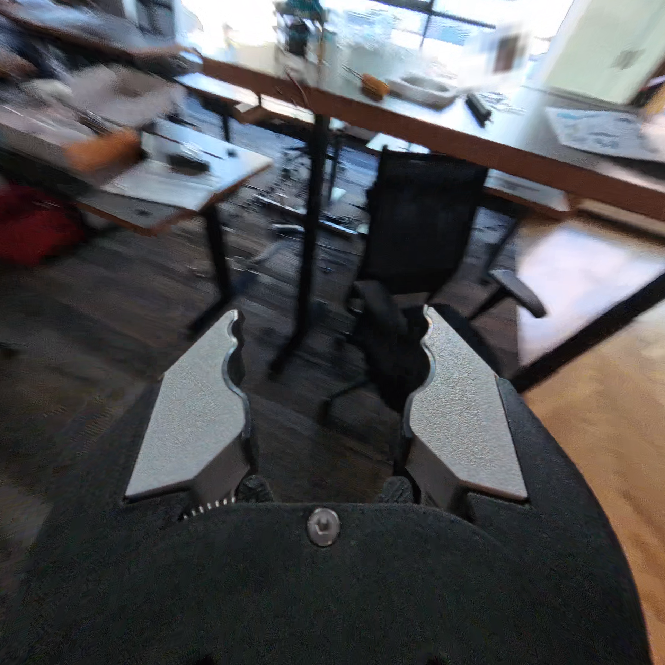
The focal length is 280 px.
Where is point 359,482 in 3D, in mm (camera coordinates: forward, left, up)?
(1168, -114, -627)

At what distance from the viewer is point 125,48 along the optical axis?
1.944m

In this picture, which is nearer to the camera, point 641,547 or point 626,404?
point 641,547

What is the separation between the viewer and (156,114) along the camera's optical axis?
1.202 m

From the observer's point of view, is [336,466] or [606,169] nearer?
[606,169]

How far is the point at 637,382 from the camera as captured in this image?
1.731m

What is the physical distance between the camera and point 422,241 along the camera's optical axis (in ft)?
3.490

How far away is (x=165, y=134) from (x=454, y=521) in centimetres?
179.9

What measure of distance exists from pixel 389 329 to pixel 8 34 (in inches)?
186.46

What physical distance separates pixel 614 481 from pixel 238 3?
5593 mm

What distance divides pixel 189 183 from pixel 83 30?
2.290 metres

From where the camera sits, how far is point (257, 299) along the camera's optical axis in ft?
5.591

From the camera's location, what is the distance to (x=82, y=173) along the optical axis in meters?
1.014

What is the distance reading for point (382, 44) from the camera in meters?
0.741

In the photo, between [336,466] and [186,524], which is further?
[336,466]

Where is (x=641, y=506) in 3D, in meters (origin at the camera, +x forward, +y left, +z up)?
(1.259, -1.395, -0.787)

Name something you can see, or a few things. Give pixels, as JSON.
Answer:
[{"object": "black mesh chair", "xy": [421, 230]}]

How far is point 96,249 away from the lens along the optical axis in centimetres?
175.9
